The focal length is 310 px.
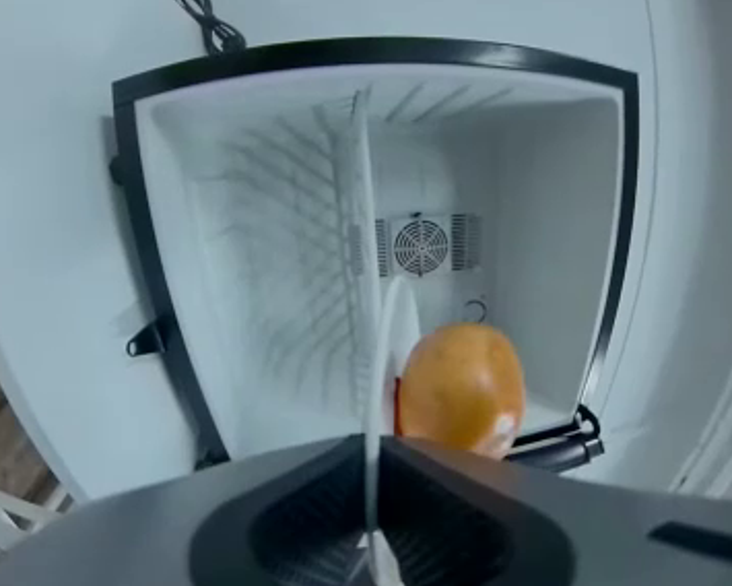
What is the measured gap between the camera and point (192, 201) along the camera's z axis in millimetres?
269

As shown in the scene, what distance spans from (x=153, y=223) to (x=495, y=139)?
436mm

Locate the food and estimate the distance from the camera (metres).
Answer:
(456,386), 0.141 metres

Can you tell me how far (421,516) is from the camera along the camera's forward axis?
0.08 m

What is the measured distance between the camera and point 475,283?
48.2 cm

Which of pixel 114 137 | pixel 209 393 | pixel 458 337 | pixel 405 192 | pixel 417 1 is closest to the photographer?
pixel 458 337

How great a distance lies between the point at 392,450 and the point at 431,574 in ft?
0.14

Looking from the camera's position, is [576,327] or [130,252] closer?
[130,252]

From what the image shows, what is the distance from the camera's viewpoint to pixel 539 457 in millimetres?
311

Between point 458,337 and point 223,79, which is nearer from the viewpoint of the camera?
point 458,337

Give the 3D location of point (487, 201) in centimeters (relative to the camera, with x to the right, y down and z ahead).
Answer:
(18.2, -13.8, 43.6)

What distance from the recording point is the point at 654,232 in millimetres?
958

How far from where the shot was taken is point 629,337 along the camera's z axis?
1.13 meters

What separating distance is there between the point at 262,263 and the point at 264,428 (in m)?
0.23

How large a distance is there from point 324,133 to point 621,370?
5.290 feet

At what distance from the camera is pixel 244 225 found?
408 millimetres

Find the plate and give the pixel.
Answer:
(398, 324)

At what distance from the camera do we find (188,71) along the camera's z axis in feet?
0.58

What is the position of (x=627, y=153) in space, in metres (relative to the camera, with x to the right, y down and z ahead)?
(0.244, -0.130, 0.222)
